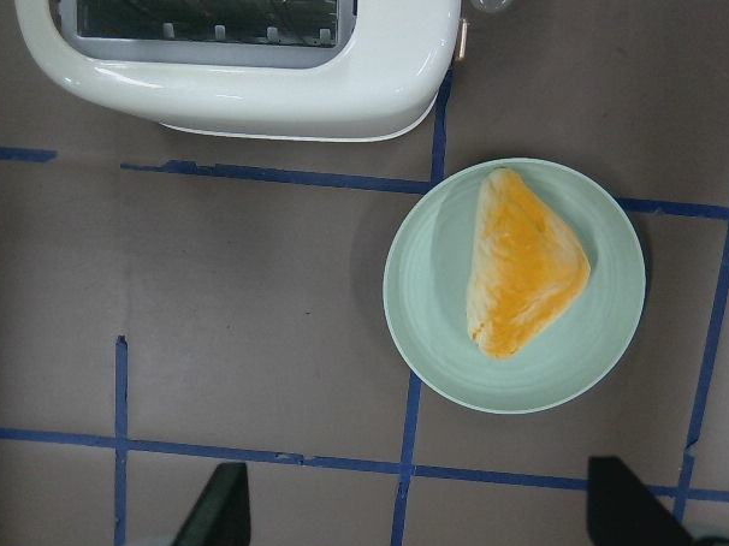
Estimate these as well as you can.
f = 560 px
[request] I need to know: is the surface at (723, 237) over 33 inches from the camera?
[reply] No.
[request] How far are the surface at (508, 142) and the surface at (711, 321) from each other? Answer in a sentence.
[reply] A string stretched from the surface at (508, 142) to the surface at (711, 321) would measure 8.7 inches.
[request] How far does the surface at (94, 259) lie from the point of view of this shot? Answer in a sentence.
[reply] In this image, the depth of the surface at (94, 259) is roughly 17.9 inches.
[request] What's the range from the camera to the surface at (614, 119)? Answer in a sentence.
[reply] The surface at (614, 119) has a depth from the camera of 16.4 inches.
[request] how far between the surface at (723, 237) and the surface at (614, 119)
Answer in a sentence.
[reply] Going straight from the surface at (723, 237) to the surface at (614, 119) covers 5.1 inches.
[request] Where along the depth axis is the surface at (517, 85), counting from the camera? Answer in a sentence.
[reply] The distance from the camera to the surface at (517, 85) is 16.4 inches.
